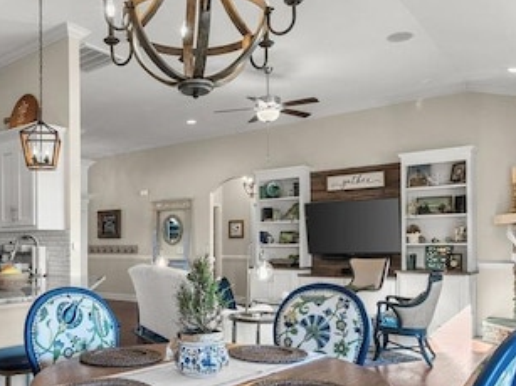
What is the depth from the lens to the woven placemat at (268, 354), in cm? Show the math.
Edge pixels: (228, 352), (307, 356)
Real size across the line of sight: about 31.0 cm
Size in the image = sqrt((307 - 228)^2 + (356 - 352)^2) = 79 px
Focal length: about 540 px
Distance from the camera = focal length * real size / size in the image = 540 * 31.0 / 79 = 211.9 cm
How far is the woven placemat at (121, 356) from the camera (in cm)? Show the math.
Edge pixels: (78, 357), (164, 357)
Real size across the line of sight: about 33.2 cm
Size in the image = 164 - 78 = 86 px
Distance from the camera = focal length * real size / size in the image = 540 * 33.2 / 86 = 208.5 cm
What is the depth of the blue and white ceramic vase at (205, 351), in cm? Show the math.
Edge pixels: (175, 354), (228, 354)
Real size across the line of sight: about 18.1 cm
Size in the image = 228 - 175 = 53 px
Distance from the camera = focal length * real size / size in the image = 540 * 18.1 / 53 = 184.4 cm
